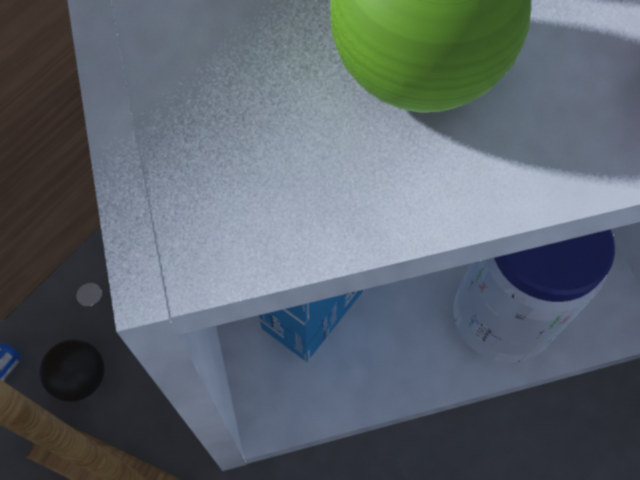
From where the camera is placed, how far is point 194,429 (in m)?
0.367

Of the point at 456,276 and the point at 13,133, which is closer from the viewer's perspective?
the point at 456,276

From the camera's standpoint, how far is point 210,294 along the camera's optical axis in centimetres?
23.4

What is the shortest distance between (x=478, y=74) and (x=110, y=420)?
386 millimetres

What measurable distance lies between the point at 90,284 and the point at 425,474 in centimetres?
28.4

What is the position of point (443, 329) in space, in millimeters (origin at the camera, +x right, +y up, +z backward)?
(89, -65, -521)

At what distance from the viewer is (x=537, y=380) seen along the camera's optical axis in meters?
0.505

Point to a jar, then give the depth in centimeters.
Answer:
(530, 295), 40.7 centimeters

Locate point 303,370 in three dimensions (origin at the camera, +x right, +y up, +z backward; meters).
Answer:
(-0.012, -0.092, -0.507)

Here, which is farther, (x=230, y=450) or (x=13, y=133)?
(x=13, y=133)

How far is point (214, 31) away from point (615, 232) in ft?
1.274

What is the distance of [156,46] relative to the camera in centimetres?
27.8

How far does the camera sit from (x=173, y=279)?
236 mm

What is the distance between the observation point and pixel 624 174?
255 millimetres

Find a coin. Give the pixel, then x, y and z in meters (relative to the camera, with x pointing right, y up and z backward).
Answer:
(89, 294), at (-0.175, -0.041, -0.546)

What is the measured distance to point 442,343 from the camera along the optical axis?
1.693 ft

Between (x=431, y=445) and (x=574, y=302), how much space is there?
156 millimetres

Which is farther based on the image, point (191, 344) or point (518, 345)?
point (518, 345)

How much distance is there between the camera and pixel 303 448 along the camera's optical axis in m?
0.499
